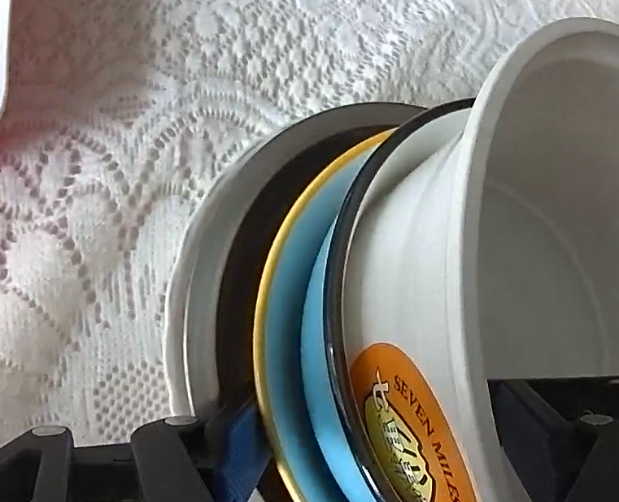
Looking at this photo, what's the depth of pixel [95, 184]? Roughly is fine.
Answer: Roughly 8 inches
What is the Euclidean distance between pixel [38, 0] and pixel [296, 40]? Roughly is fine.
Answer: Roughly 5 inches
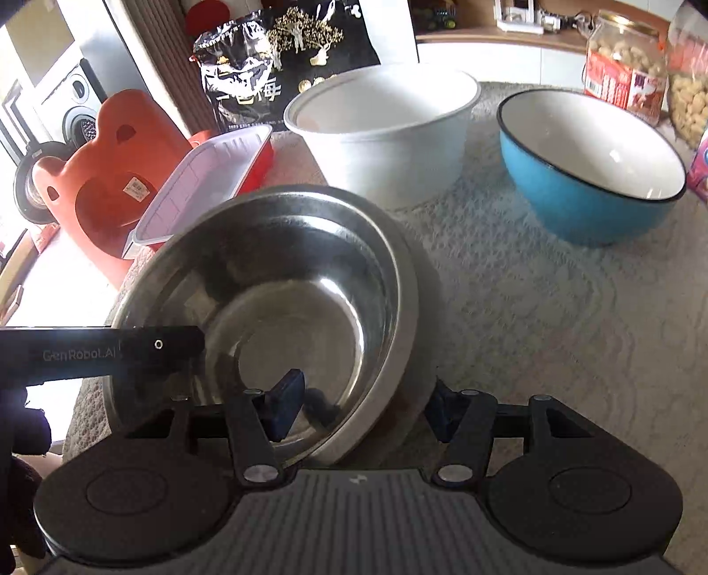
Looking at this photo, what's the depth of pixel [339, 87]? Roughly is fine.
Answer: Roughly 10 inches
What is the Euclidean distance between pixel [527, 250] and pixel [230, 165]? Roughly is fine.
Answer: Roughly 13 inches
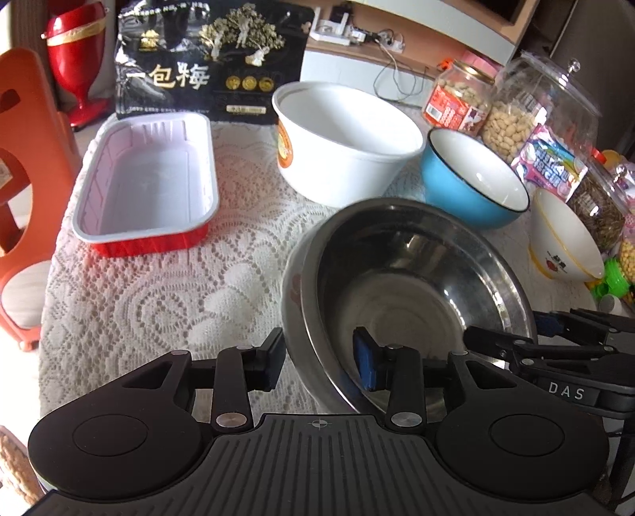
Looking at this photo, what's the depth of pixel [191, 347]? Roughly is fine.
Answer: Roughly 7 inches
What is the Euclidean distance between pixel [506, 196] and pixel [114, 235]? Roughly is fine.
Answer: Roughly 16 inches
